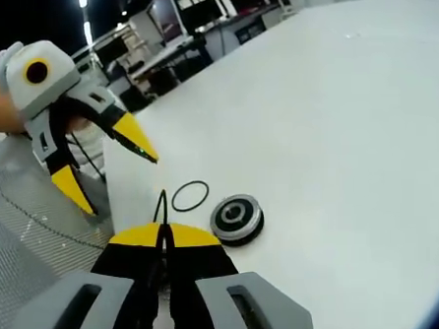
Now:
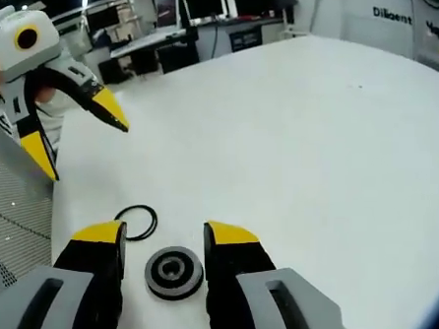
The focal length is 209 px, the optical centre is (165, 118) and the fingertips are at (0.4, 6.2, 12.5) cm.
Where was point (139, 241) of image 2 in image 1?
[195, 209]
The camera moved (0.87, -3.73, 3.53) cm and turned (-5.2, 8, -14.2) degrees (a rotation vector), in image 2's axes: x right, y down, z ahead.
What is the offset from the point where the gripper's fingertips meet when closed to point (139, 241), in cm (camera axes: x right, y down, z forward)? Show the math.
Same point in image 1: (195, 209)
Lens distortion: too large to triangulate
Depth by eye: about 16.5 cm
Right of the camera: about -2.3 cm
Down from the camera: about 11.2 cm
From the fingertips = (right, down, depth) - fingertips = (-2.3, 11.2, 16.5) - (0.4, 6.2, 12.5) = (-2.7, 5.0, 4.0) cm
Between the fingers? no
